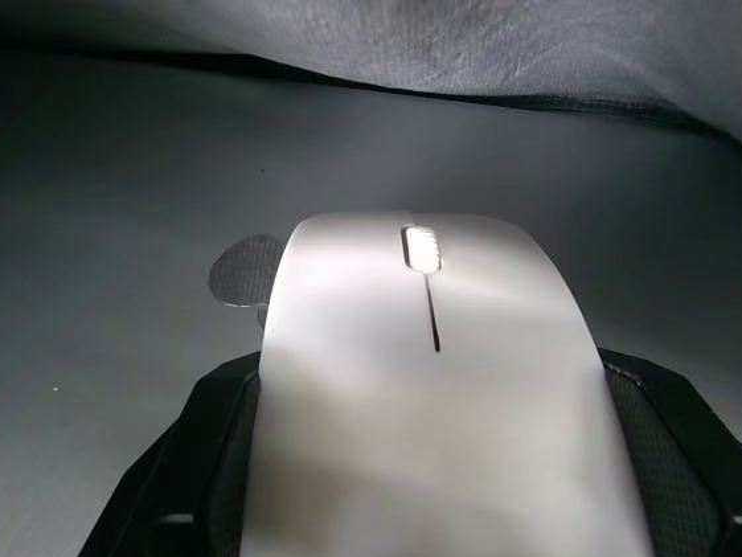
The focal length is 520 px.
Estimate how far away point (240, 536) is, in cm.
6.7
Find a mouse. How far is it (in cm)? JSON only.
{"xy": [442, 483], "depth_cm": 6.9}
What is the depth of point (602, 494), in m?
0.072
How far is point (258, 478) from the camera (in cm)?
7.0
